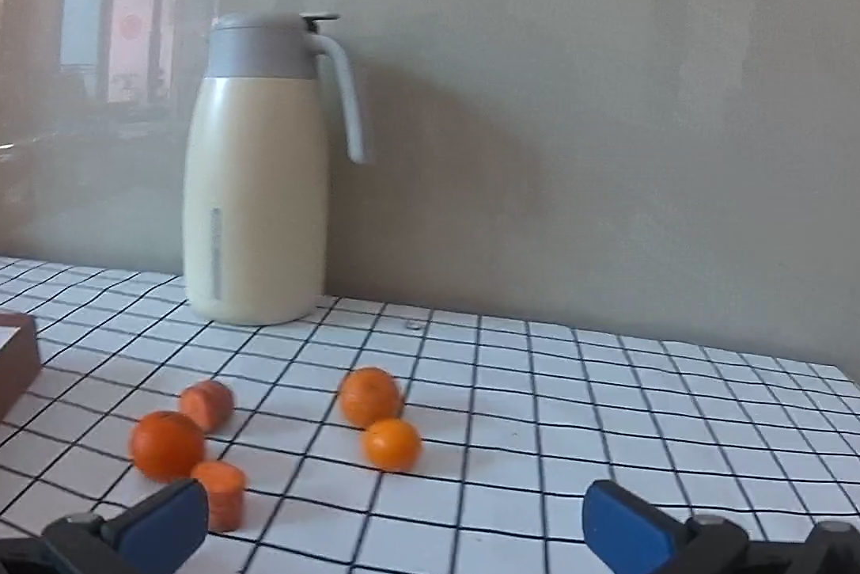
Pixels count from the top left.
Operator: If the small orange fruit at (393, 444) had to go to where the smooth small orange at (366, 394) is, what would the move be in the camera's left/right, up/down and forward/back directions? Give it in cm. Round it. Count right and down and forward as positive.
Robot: (-2, -3, 4)
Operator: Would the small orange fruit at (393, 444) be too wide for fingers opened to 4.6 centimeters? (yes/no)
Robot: No
